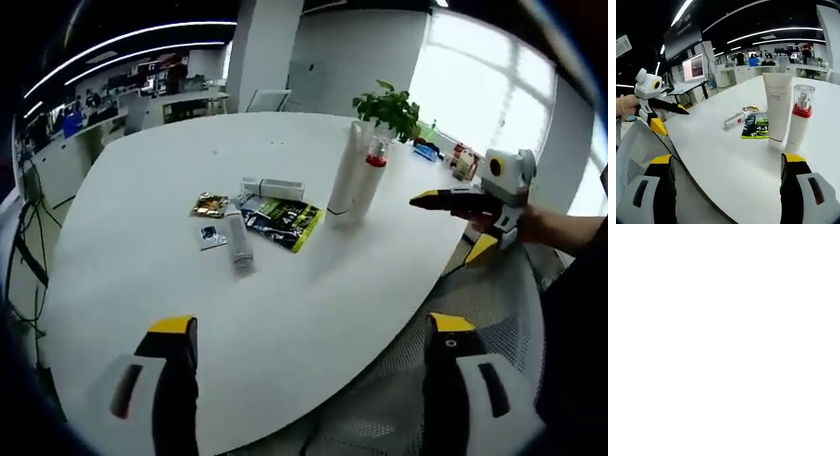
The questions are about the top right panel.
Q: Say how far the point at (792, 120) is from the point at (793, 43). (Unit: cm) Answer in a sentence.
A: A straight line from the point at (792, 120) to the point at (793, 43) would be 653.2 cm long.
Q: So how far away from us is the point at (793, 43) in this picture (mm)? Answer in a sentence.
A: Relative to the camera, the point at (793, 43) sits at a depth of 3735 mm.
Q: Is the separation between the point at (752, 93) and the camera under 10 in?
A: No
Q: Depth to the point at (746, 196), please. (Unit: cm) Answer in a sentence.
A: The point at (746, 196) is at a depth of 14.0 cm.
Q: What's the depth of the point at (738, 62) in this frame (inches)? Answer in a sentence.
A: Seen from the camera, the point at (738, 62) lies at a depth of 176.8 in.
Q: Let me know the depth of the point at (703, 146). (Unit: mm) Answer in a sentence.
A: From the lens, the point at (703, 146) is about 305 mm away.
